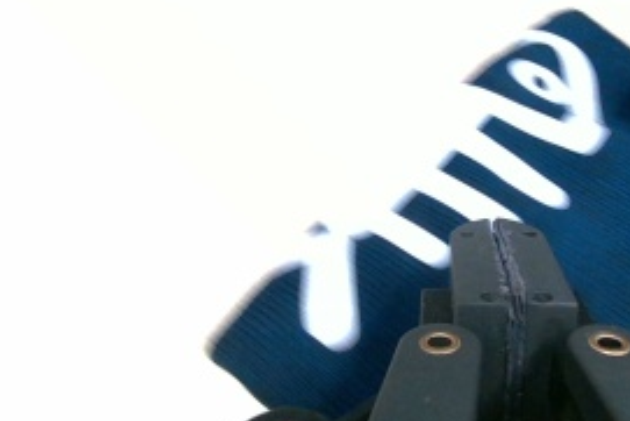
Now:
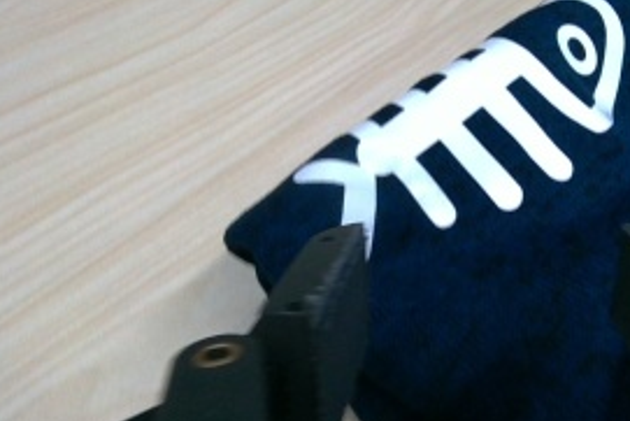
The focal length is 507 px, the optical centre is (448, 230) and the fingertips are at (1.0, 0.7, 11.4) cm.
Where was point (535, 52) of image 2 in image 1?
[503, 92]
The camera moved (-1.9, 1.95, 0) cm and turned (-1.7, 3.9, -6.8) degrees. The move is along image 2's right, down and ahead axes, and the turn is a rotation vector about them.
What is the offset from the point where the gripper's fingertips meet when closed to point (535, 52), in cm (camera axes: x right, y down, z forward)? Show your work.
Same point in image 1: (503, 92)
Lens distortion: small
Without the rotation = (503, 92) rotated by (1.7, -3.9, 6.8) degrees = (486, 82)
Disparity in x = 486 − 535 = -49 px
Pixels from centre = 486 − 448 = 38 px
Depth = (focal length × move right − pixels from centre × move ahead) ÷ disparity = (507 × (-1.9) − 38 × 0) ÷ (-49) = (-963.3 − 0) ÷ (-49) = -963.3 ÷ (-49) = 19.7 cm
Right of the camera = (x − centre x) × depth ÷ focal length = (535 − 448) × 19.7 ÷ 507 = 3.4 cm
Down from the camera = (y − centre y) × depth ÷ focal length = (52 − 230) × 19.7 ÷ 507 = -6.9 cm
From the fingertips = (right, down, depth) − fingertips = (3.4, -6.9, 19.7) − (1.0, 0.7, 11.4) = (2.4, -7.6, 8.3) cm
Is that point where the fingertips would close? no
